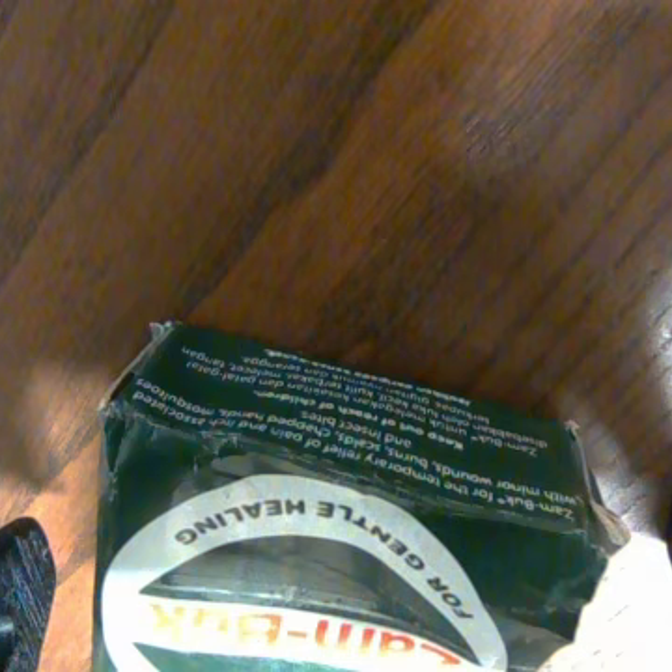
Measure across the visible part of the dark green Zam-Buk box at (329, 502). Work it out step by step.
Real span: about 6.2 cm
Edges: (102, 496), (604, 511)
Span in the image = sqrt((604 - 102)^2 + (511 - 496)^2) = 502 px
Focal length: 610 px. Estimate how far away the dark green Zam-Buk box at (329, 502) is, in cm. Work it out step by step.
Distance = focal length * real span / span in the image = 610 * 6.2 / 502 = 7.5 cm
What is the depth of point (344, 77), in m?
0.075
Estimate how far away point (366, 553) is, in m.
0.074
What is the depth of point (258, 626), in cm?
8.1
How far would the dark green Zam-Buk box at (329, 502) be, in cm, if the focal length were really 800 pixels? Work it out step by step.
Distance = focal length * real span / span in the image = 800 * 6.2 / 502 = 9.9 cm
